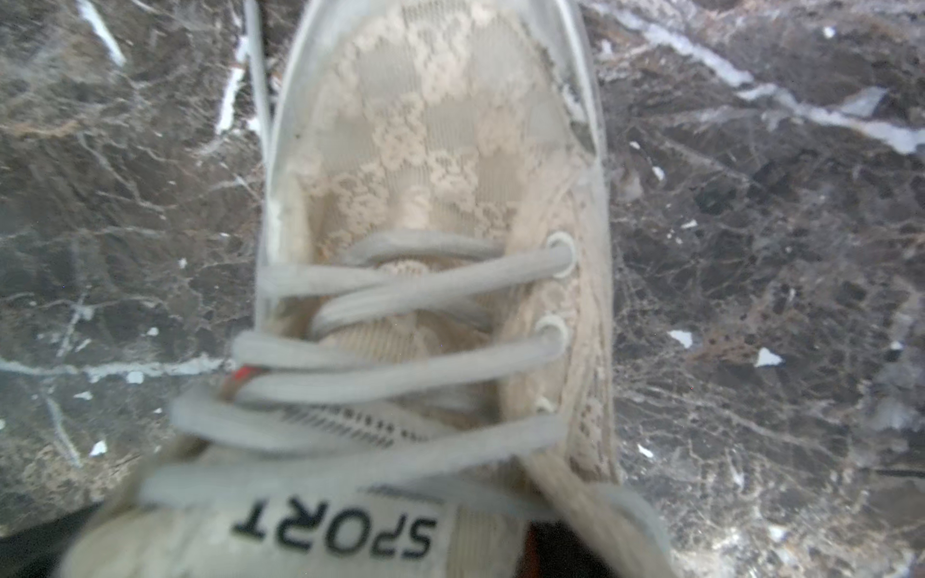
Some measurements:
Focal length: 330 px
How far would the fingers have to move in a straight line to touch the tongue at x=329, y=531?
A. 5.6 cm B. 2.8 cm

A.

